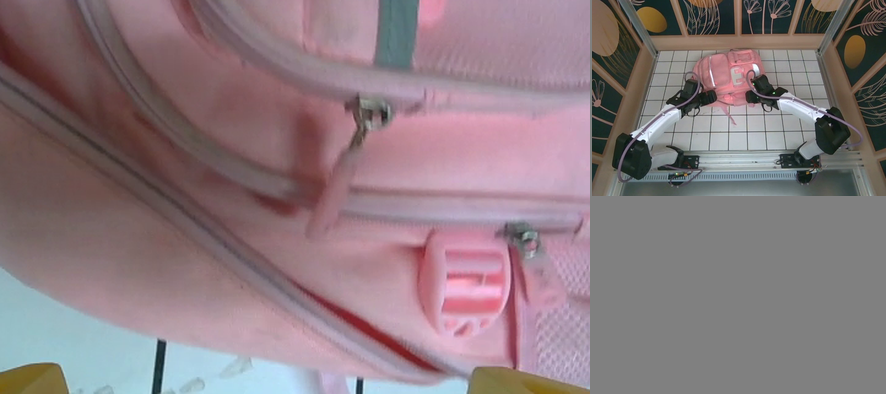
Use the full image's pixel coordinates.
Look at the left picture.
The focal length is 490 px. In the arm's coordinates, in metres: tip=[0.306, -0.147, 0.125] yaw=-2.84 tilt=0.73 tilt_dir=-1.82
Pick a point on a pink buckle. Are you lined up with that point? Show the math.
Pink buckle: pixel (465, 285)
Where the gripper would land if lowered vertically: (181, 349)
Gap right in the image ≈ 0.096 m
Gap up in the image ≈ 0.019 m
Image right, in the arm's axes = (cos(yaw), sin(yaw)) = (cos(-2.84), sin(-2.84)) = (-0.955, -0.297)
Image up, in the arm's axes = (-sin(yaw), cos(yaw)) = (0.297, -0.955)
Move = gap right * image right + gap up * image up = 0.096 * (-0.955, -0.297) + 0.019 * (0.297, -0.955) = (-0.086, -0.047) m
New position = tip + move = (0.306, -0.147) + (-0.086, -0.047) = (0.220, -0.194) m
Length of the move = sqrt((-0.086)^2 + (-0.047)^2) = 0.098 m
Lined up (within 0.02 m)? 0.098 >= 0.02, so no
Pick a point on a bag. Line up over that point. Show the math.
Bag: pixel (239, 99)
Where the gripper would land if lowered vertically: (181, 349)
Gap right in the image ≈ 0.006 m
Gap up in the image ≈ 0.070 m
Image right, in the arm's axes = (cos(yaw), sin(yaw)) = (cos(-2.84), sin(-2.84)) = (-0.955, -0.297)
Image up, in the arm's axes = (-sin(yaw), cos(yaw)) = (0.297, -0.955)
Move = gap right * image right + gap up * image up = 0.006 * (-0.955, -0.297) + 0.070 * (0.297, -0.955) = (0.015, -0.069) m
New position = tip + move = (0.306, -0.147) + (0.015, -0.069) = (0.321, -0.216) m
Length of the move = sqrt(0.015^2 + (-0.069)^2) = 0.071 m
Already lined up (within 0.02 m)? 0.071 >= 0.02, so no
